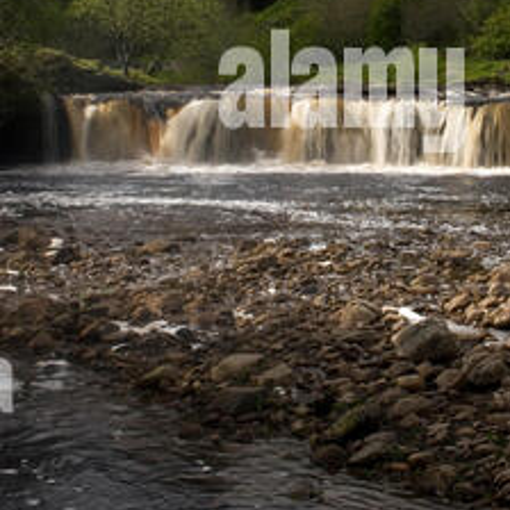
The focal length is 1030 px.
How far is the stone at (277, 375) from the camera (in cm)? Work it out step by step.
Endpoints: (258, 381), (292, 371)
Real size ~ 33.7 cm
Size in pixels = sqrt((292 - 258)**2 + (381 - 371)**2) = 35 px
Depth = focal length * real size / size in pixels = 1030 * 33.7 / 35 = 991.7 cm
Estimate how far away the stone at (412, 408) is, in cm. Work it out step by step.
Endpoints: (388, 412), (431, 404)
Real size ~ 36.9 cm
Size in pixels = sqrt((431 - 388)**2 + (412 - 404)**2) = 44 px
Depth = focal length * real size / size in pixels = 1030 * 36.9 / 44 = 863.8 cm
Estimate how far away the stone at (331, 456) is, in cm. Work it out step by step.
Endpoints: (311, 458), (346, 458)
Real size ~ 27.5 cm
Size in pixels = 346 - 311 = 35 px
Depth = focal length * real size / size in pixels = 1030 * 27.5 / 35 = 809.3 cm
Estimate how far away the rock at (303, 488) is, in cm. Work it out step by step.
Endpoints: (288, 491), (323, 492)
Real size ~ 25.6 cm
Size in pixels = sqrt((323 - 288)**2 + (492 - 491)**2) = 35 px
Depth = focal length * real size / size in pixels = 1030 * 25.6 / 35 = 753.4 cm
